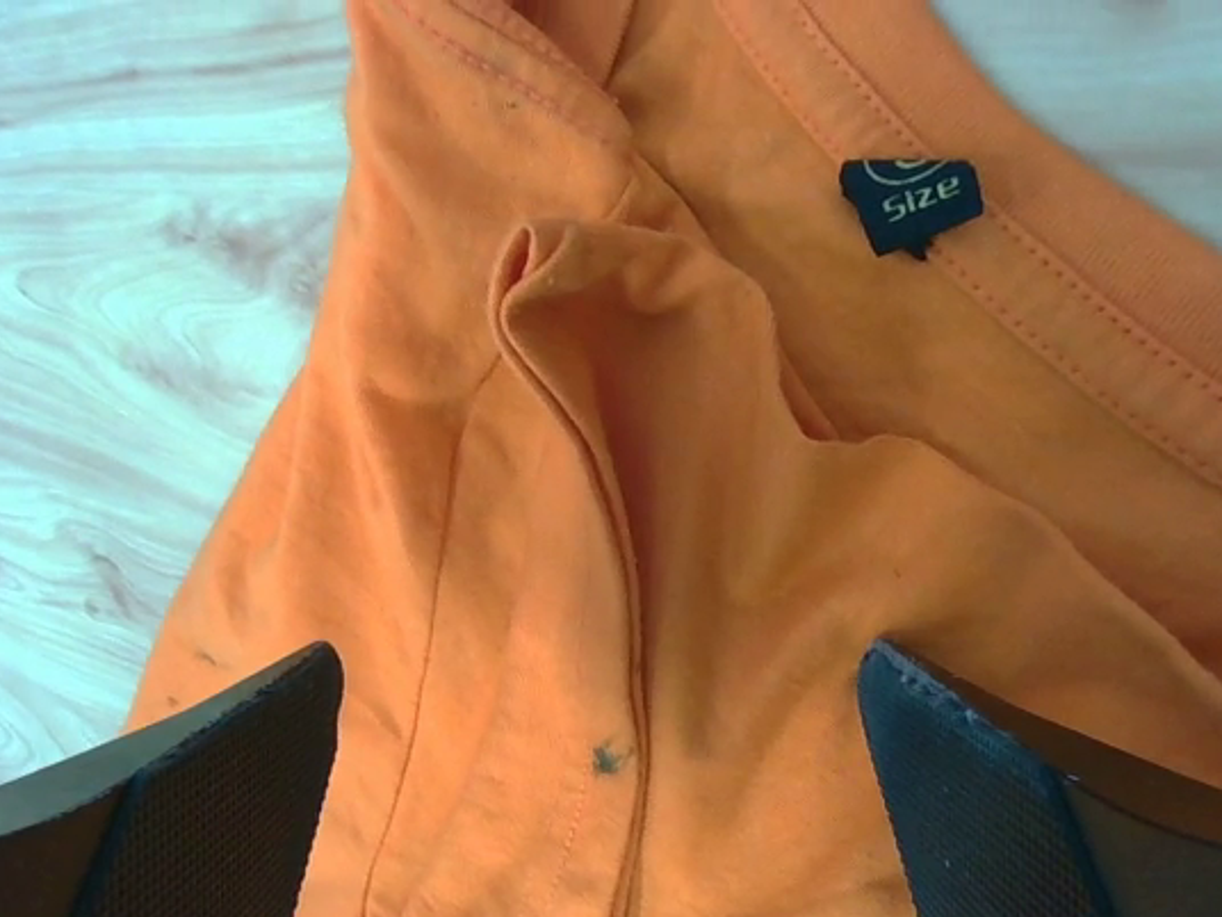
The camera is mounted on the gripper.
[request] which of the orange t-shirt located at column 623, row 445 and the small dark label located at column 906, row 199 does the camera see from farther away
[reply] orange t-shirt
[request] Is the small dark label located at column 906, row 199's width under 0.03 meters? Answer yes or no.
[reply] yes
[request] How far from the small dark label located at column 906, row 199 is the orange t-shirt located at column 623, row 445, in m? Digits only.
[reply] 0.057
